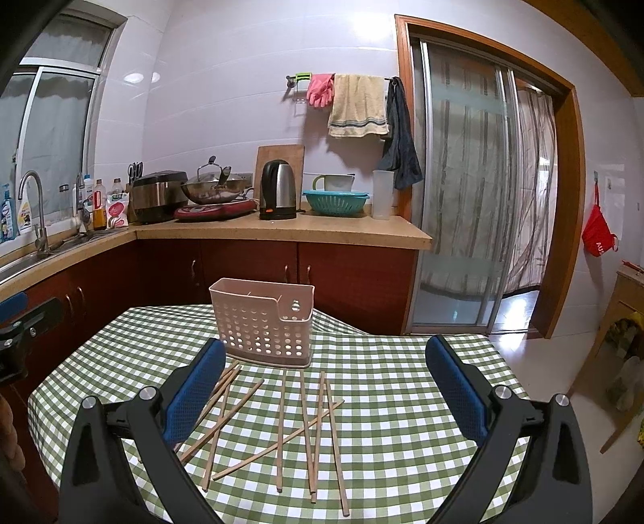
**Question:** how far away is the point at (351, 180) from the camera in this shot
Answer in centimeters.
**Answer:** ~103.7 cm

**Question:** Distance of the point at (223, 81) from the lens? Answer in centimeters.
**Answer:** ~105.1 cm

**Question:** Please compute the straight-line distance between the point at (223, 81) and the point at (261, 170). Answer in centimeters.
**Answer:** ~67.3 cm

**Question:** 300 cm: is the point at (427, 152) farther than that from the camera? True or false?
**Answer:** false

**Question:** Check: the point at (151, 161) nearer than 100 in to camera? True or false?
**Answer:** true

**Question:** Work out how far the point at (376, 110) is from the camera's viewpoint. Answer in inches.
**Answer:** ~38.2 in

